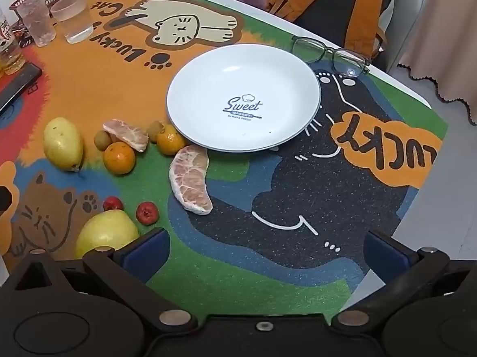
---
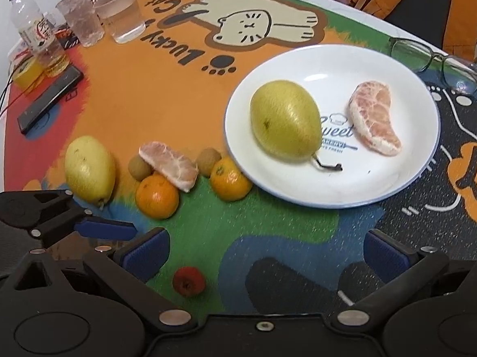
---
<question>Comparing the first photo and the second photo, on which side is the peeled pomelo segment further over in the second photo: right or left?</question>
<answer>right</answer>
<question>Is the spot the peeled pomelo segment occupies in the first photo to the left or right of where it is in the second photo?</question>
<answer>left</answer>
